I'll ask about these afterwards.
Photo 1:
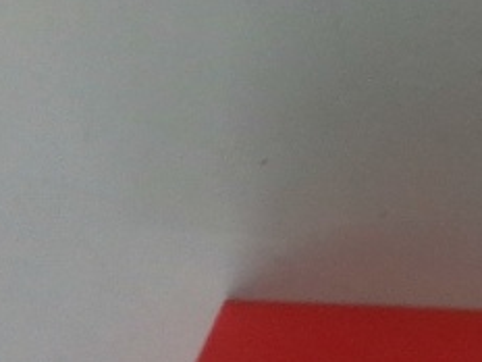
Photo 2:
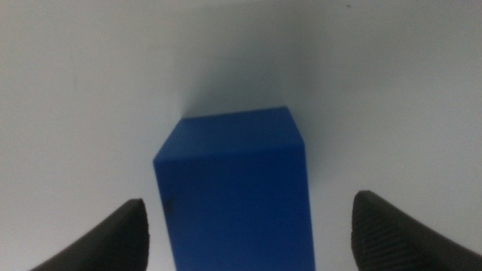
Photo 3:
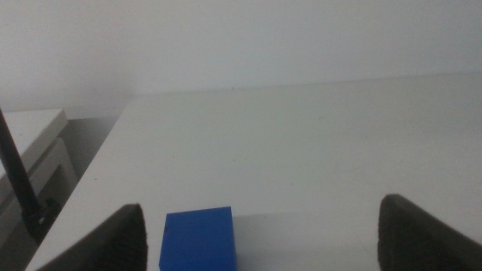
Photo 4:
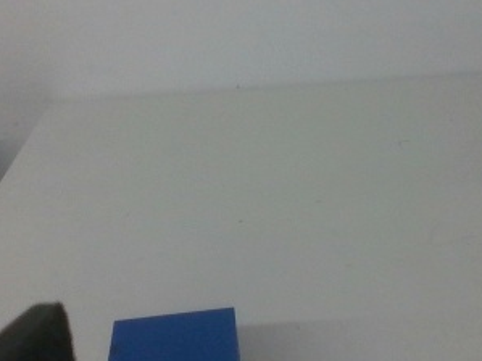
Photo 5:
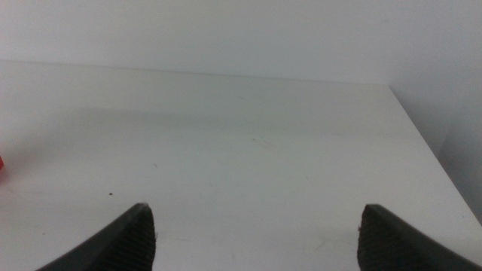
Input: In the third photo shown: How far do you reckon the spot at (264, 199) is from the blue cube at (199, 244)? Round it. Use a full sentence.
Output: Measured in 3D, the distance from the spot at (264, 199) to the blue cube at (199, 244) is 13 cm.
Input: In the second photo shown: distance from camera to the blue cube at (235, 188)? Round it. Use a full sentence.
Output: Relative to the camera, the blue cube at (235, 188) sits at a depth of 12 cm.
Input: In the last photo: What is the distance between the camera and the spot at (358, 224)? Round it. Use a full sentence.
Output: The spot at (358, 224) appears at a camera distance of 34 cm.
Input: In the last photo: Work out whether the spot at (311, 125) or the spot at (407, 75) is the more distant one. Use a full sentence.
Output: Seen from the camera, of the spot at (311, 125) and the spot at (407, 75) the further one is the spot at (407, 75).
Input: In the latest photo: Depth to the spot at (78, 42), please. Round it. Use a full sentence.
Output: Measured from the camera, the spot at (78, 42) is 64 cm away.
